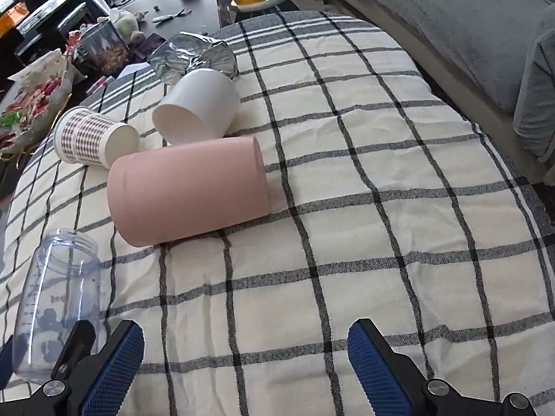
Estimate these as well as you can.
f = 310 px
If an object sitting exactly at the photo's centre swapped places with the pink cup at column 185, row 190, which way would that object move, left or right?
left
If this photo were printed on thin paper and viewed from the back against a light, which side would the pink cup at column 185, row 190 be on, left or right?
right
